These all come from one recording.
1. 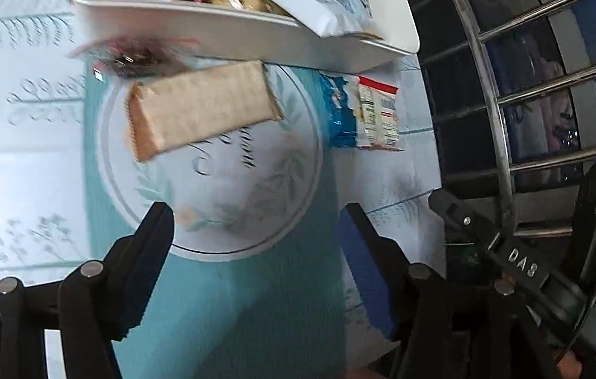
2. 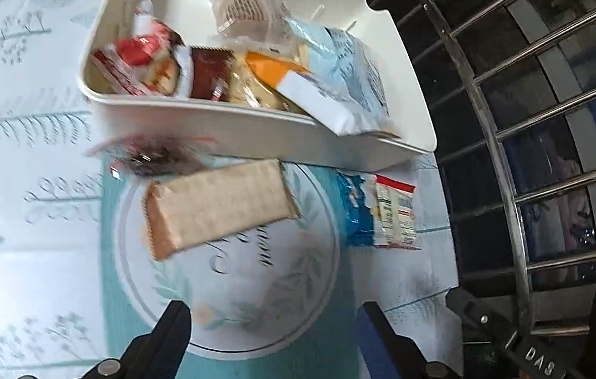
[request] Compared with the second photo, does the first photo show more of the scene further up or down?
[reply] down
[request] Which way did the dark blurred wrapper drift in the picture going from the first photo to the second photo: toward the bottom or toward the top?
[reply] toward the bottom
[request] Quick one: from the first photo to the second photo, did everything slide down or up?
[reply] down
